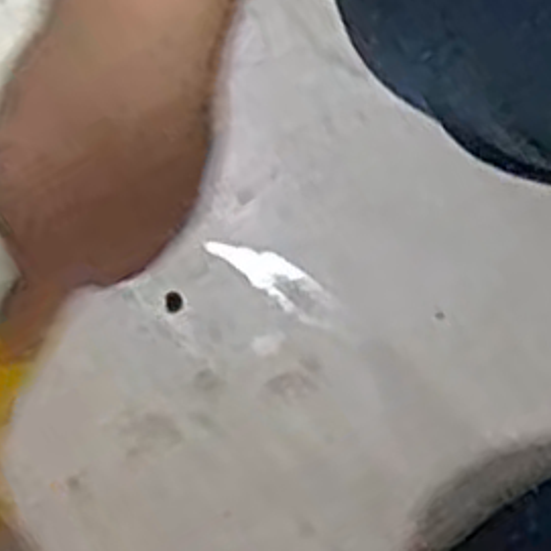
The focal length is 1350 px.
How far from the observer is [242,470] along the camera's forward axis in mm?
572

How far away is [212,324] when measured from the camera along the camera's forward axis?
0.615 metres

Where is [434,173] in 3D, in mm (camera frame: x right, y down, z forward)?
(80, -51, 680)

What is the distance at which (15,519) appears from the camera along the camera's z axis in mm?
545

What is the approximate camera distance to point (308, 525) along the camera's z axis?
55.4 centimetres

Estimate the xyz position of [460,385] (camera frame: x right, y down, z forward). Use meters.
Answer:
(0.083, 0.049, 0.598)

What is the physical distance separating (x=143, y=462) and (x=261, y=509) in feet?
0.177

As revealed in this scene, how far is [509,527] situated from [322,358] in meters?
0.125

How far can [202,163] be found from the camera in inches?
17.76

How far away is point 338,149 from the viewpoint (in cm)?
68.9

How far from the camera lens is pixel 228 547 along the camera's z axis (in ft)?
1.799

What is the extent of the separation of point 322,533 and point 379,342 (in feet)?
0.331

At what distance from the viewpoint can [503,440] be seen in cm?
57.8

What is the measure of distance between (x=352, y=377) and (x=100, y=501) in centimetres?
12.3

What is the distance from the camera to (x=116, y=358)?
0.600m

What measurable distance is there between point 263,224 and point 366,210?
0.052m

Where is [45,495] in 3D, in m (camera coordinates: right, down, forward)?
(-0.092, 0.089, 0.558)
